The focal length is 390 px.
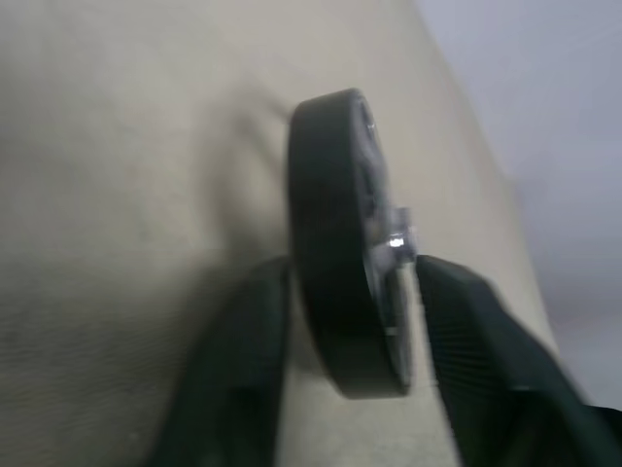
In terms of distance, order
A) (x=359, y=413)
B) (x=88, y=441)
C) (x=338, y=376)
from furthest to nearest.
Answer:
1. (x=359, y=413)
2. (x=338, y=376)
3. (x=88, y=441)

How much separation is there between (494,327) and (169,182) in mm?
82

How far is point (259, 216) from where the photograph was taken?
0.123 meters

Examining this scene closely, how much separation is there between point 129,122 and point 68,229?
34mm

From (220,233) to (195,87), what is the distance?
0.048 meters

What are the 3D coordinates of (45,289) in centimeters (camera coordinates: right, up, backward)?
(-4.9, -1.0, -6.9)

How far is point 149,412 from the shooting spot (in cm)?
7.6

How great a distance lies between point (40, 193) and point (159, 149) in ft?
0.107

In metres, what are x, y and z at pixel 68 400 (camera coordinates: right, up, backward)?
(-0.043, -0.029, -0.067)

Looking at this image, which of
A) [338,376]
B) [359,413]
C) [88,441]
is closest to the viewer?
[88,441]

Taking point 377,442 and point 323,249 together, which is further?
point 377,442

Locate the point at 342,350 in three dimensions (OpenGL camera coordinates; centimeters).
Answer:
(0.7, -2.6, -8.7)

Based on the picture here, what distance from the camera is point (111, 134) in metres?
0.090

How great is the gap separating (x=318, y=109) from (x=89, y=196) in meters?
0.061

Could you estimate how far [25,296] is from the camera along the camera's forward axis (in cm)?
6.7

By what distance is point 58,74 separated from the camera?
0.277ft

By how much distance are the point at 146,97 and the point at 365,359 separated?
8.7 cm

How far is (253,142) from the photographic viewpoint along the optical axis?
133 mm

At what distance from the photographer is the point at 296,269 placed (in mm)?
86

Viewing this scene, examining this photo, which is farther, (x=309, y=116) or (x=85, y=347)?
(x=309, y=116)

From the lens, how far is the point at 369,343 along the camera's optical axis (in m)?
0.085

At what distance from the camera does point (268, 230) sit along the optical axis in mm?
124
